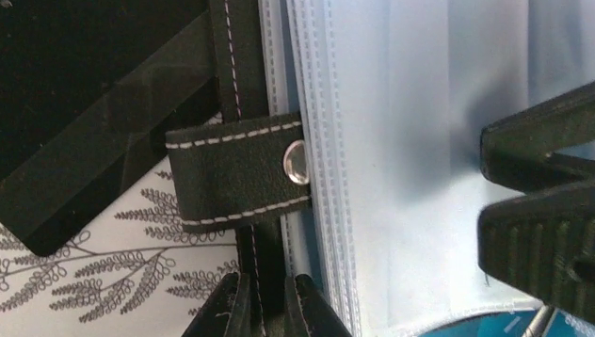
(1) How far from the camera would you say pixel (195,137) is?
Solution: 8.0 cm.
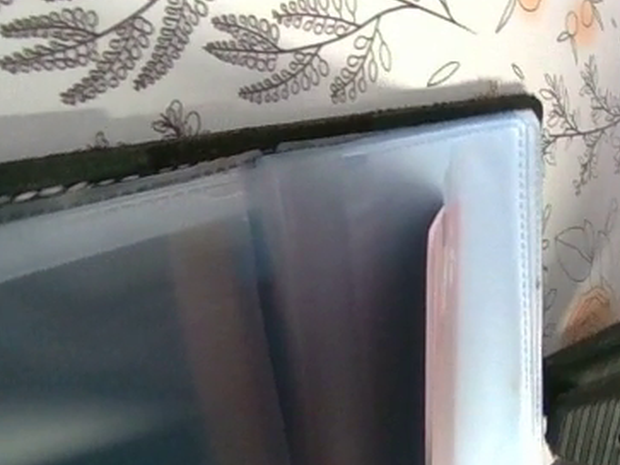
(2) How far from the camera would you say pixel (523,318) is?
Solution: 14.4 cm.
